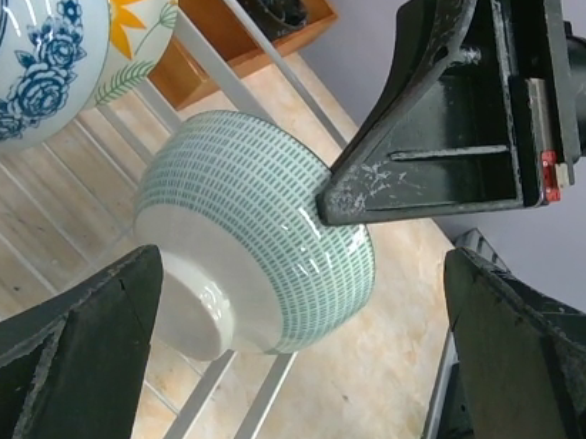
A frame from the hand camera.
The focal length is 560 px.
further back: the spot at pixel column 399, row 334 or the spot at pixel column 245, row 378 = spot at pixel column 399, row 334
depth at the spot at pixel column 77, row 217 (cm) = 33.8
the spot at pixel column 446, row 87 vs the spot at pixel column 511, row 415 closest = spot at pixel column 511, row 415
